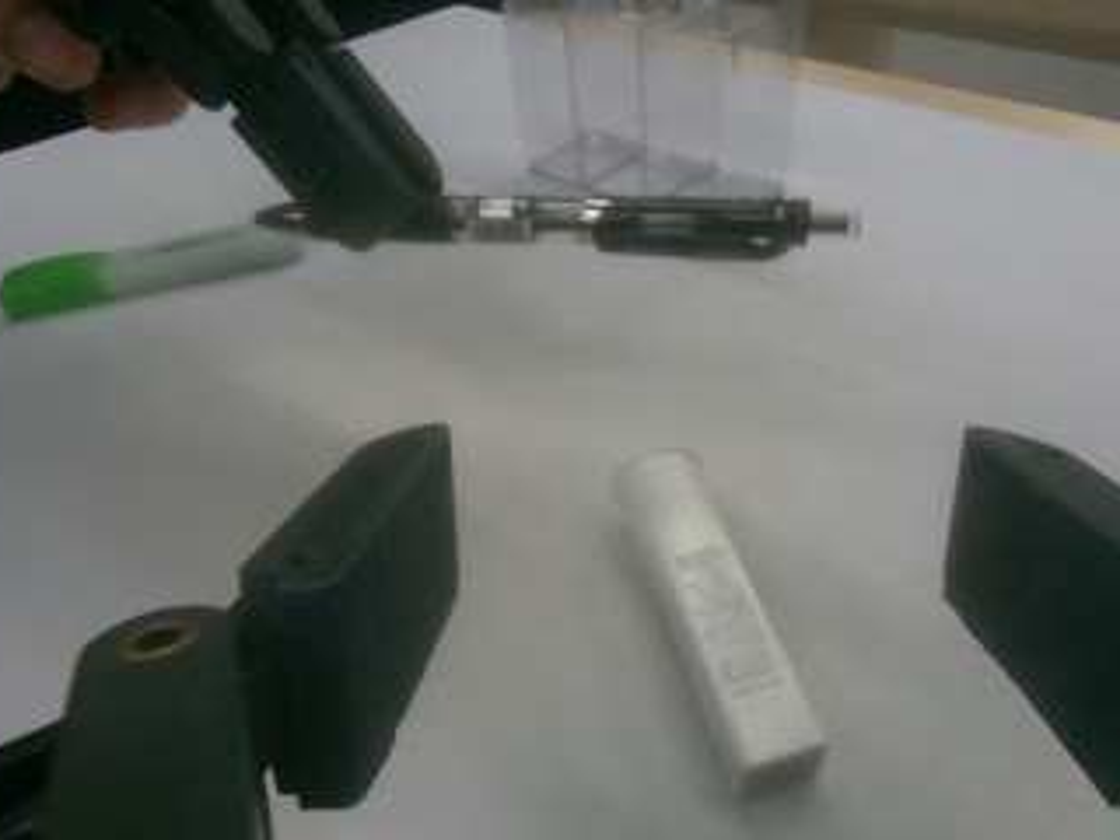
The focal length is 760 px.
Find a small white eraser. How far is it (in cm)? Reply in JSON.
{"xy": [754, 701], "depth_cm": 16.1}
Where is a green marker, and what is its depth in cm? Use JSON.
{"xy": [68, 281], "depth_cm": 31.7}
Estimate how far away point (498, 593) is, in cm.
20.9
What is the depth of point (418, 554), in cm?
8.3
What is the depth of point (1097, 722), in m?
0.073
